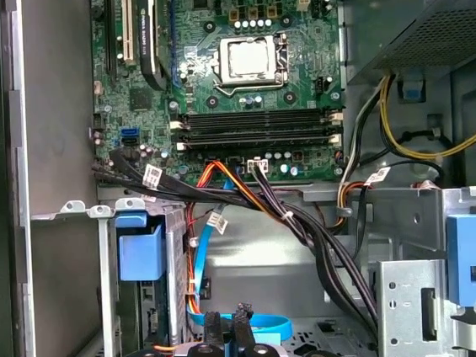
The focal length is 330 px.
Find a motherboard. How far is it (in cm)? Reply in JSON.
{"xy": [226, 76], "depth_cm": 32.4}
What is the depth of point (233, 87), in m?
0.328
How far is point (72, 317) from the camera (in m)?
0.275
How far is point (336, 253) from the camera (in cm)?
24.7
